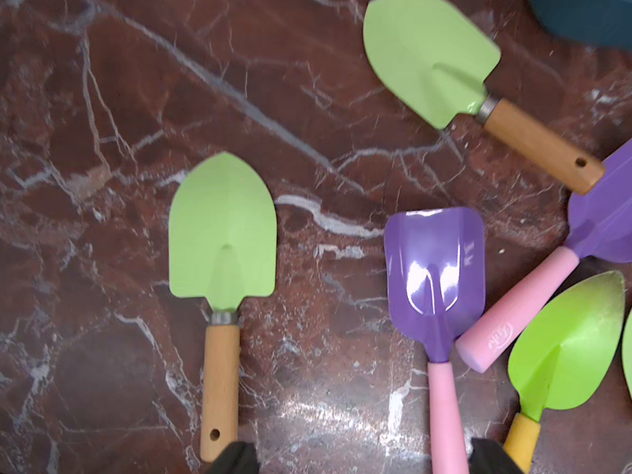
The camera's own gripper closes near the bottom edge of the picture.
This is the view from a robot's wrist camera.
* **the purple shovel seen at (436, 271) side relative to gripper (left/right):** right
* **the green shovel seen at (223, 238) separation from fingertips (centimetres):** 20.0
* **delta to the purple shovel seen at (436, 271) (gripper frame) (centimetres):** right: 5.1; down: 3.0; forward: 15.0
